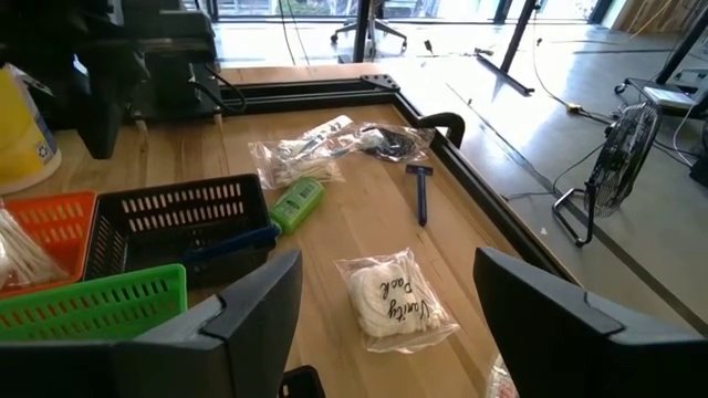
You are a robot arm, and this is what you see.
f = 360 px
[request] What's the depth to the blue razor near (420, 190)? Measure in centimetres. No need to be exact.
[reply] It's roughly 47 cm from the lens.
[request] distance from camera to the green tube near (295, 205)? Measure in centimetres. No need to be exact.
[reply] 41 cm.
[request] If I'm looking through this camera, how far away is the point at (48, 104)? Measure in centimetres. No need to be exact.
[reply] Close to 47 cm.
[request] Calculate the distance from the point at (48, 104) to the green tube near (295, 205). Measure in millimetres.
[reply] They're about 377 mm apart.
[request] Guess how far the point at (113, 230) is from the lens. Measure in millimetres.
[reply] The depth is 351 mm.
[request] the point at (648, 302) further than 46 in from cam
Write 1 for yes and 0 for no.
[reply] 1
